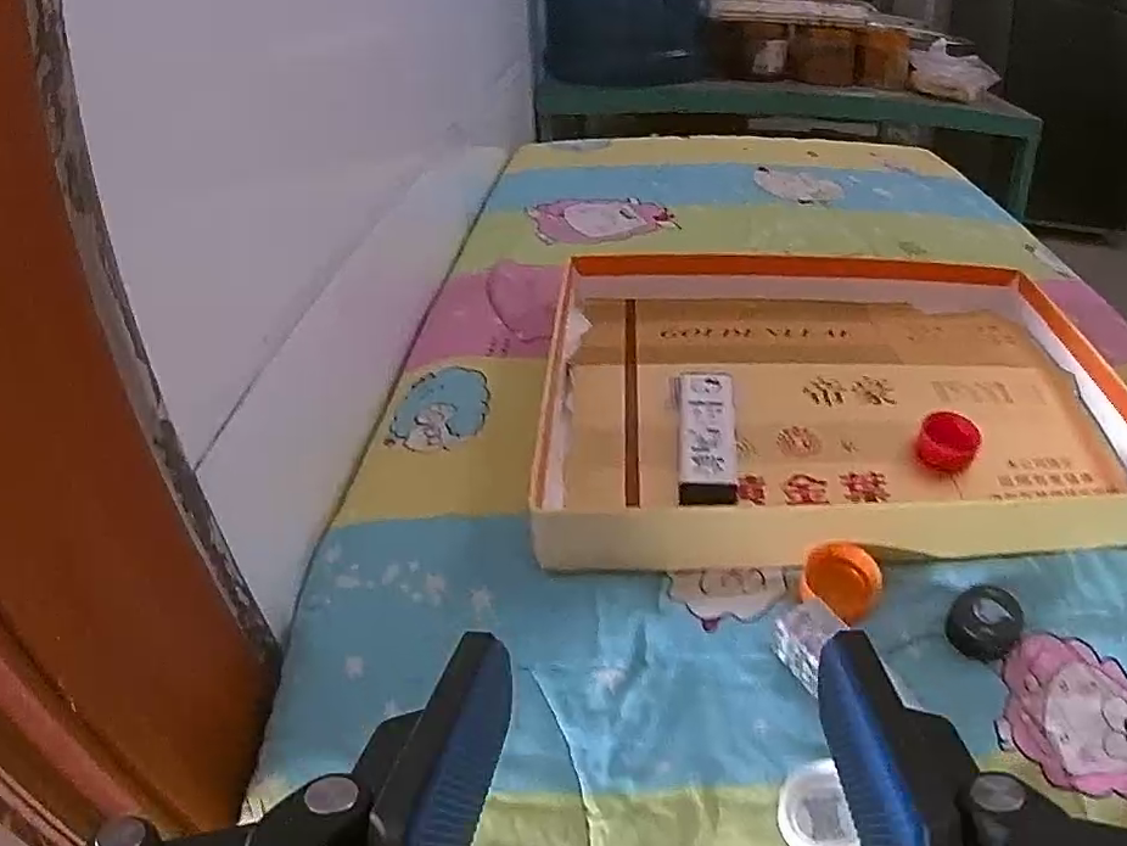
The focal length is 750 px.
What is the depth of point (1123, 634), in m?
0.26
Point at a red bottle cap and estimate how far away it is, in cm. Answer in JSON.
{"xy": [945, 442], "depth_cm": 35.0}
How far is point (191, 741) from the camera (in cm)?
19.6
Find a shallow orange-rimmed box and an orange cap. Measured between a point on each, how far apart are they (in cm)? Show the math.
Shallow orange-rimmed box: at (661, 536), depth ≈ 27.4 cm
Orange cap: at (836, 573), depth ≈ 27.9 cm
Difference across the image ≈ 6.9 cm
Depth difference = 27.9 - 27.4 = 0.5 cm
Straight-line distance = √(difference across the image² + depth difference²) = √(6.9² + 0.5²) = 6.9 cm
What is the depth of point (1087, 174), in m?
1.95
